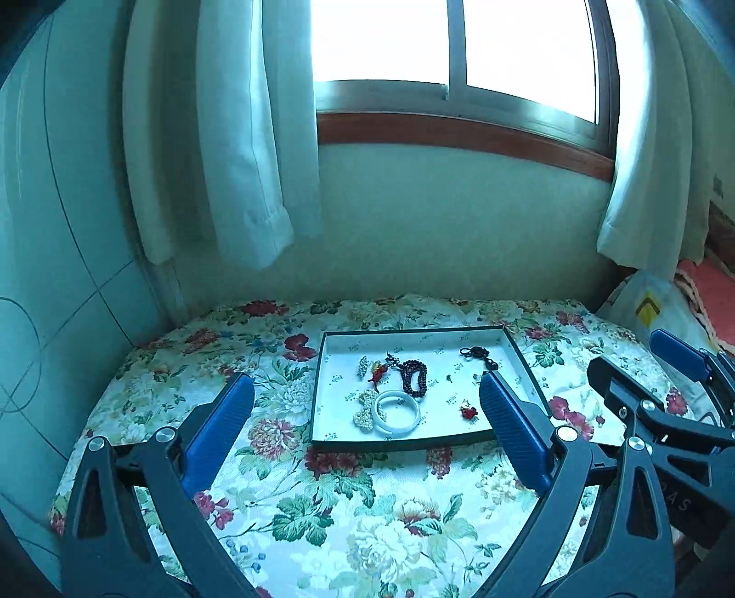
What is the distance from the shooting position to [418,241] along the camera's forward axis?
0.65 meters

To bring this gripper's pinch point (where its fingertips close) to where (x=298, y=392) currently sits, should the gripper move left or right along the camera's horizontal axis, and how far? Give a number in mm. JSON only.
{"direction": "left", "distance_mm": 106}

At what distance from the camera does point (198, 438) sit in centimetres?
7.2

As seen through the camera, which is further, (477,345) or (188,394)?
(477,345)

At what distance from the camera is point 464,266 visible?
689 millimetres

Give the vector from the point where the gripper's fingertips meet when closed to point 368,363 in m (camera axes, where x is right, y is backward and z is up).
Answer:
(0.002, -0.333, -0.076)

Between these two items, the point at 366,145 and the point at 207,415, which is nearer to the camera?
the point at 207,415

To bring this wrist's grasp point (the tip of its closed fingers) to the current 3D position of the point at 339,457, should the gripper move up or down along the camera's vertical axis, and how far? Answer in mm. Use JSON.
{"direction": "down", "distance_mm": 169}

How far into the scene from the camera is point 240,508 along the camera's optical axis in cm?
24.2

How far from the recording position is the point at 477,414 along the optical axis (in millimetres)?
357

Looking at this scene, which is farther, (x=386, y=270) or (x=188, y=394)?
(x=386, y=270)

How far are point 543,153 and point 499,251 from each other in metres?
0.29

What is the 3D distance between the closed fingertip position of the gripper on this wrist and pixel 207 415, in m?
0.07

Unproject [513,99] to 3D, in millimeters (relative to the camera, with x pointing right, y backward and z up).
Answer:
(395, -550, 532)

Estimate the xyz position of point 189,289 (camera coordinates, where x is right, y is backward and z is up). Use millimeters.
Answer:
(-517, -706, 22)

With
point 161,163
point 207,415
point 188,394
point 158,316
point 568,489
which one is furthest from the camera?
point 158,316

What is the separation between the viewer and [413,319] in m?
0.57

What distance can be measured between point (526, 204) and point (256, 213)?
2.004ft

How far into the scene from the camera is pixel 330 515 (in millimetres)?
248

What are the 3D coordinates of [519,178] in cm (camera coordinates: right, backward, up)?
(36.6, -56.9, 28.4)

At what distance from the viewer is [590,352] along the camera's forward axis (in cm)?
44.7

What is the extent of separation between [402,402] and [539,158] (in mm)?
626

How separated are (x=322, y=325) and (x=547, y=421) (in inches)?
20.80

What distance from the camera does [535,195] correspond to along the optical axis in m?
0.59

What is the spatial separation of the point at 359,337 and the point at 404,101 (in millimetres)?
578

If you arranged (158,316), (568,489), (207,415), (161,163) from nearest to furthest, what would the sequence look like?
(568,489) < (207,415) < (161,163) < (158,316)

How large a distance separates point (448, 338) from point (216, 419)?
453mm
